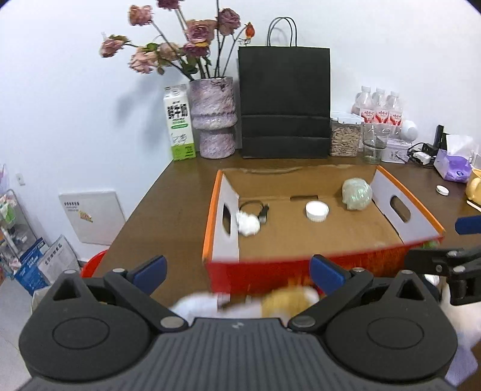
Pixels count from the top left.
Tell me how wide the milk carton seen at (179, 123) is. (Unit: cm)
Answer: About 7.4cm across.
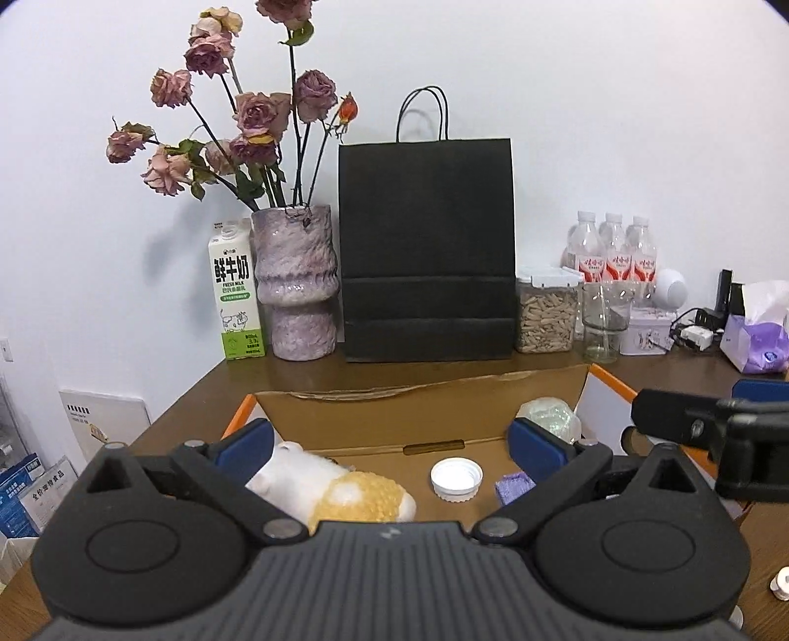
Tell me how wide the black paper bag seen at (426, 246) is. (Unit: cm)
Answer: About 25.3cm across.
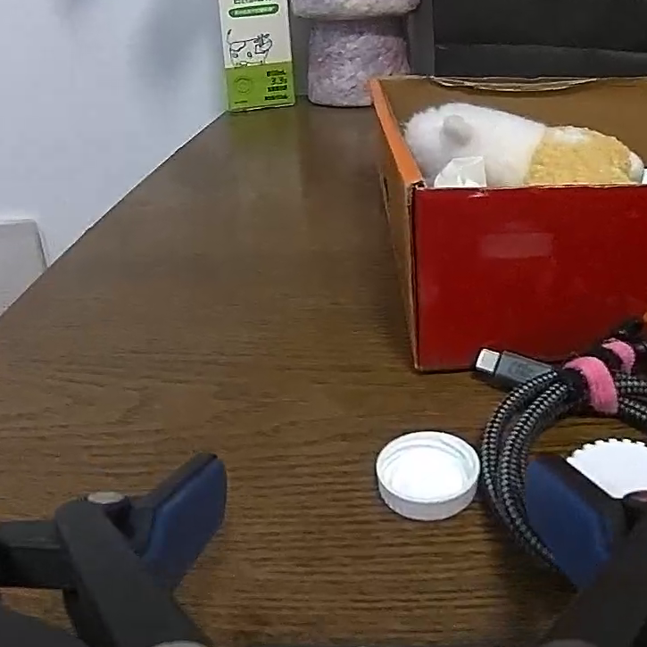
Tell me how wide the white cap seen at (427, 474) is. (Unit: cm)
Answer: About 3.0cm across.
